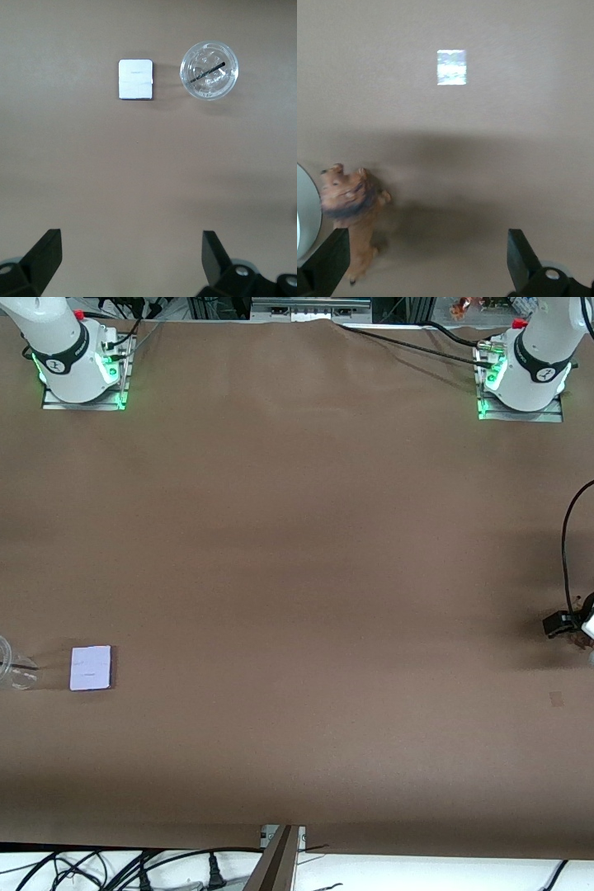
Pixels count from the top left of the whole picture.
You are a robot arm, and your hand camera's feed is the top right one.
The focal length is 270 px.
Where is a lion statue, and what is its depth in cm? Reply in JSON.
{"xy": [353, 217], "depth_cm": 17.7}
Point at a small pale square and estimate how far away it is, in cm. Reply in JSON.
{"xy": [451, 66], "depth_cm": 23.0}
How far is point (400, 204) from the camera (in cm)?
24.4
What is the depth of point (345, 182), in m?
0.172
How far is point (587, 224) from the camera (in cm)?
24.2
